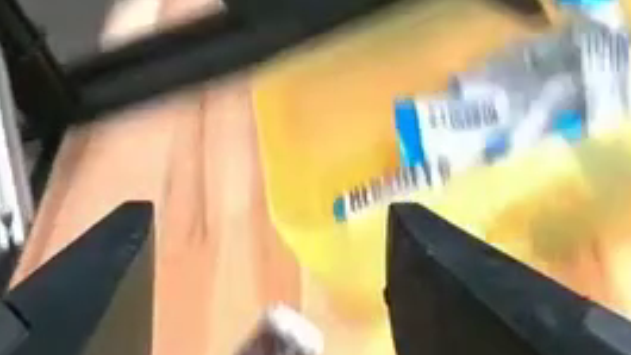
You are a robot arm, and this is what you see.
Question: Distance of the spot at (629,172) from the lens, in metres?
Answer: The depth is 0.317 metres.

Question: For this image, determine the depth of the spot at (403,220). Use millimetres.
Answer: It's about 104 millimetres away.

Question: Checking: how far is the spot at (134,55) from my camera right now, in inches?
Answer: Its depth is about 22.8 inches.

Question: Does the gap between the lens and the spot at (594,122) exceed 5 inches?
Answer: yes

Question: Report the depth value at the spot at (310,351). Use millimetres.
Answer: About 342 millimetres.

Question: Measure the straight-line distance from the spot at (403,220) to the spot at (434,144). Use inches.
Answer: It's about 10.8 inches.

